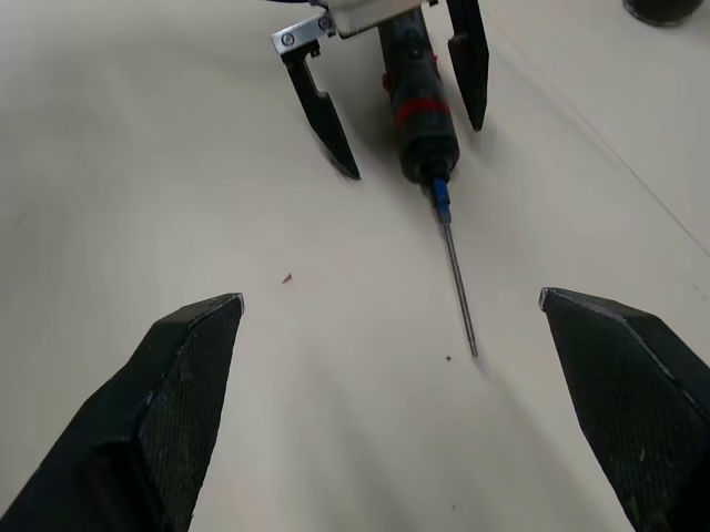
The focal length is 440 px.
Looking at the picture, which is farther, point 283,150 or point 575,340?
point 283,150

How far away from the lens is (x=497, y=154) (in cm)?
28.4

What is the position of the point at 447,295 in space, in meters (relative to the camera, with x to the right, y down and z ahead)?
(0.052, 0.015, 0.237)

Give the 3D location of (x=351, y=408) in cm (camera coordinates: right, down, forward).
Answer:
(0.0, 6.7, 20.6)

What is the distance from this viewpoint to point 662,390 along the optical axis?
0.06 meters

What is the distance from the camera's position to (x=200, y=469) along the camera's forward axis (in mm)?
75

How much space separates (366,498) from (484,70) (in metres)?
0.23

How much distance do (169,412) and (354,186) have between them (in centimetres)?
21.6

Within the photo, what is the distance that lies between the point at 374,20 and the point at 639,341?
6.97 inches

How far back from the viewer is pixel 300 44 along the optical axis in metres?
0.22

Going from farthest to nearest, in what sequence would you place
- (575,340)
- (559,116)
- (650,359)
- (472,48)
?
(559,116) > (472,48) > (575,340) > (650,359)

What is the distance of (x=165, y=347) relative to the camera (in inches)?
2.73

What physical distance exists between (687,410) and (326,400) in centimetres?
16.4

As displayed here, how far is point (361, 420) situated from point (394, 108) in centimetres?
18.1

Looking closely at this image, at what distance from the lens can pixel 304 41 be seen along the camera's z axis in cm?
22.2

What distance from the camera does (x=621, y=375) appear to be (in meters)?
0.07

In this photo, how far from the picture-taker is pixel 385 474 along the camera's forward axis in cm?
19.4

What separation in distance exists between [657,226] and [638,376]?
251mm

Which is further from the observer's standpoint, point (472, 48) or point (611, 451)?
point (472, 48)

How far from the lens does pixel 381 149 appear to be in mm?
280

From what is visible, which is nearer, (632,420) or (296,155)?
(632,420)

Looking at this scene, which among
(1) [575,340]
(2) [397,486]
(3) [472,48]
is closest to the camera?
(1) [575,340]

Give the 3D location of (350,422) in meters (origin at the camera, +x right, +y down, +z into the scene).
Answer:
(0.000, 0.073, 0.203)
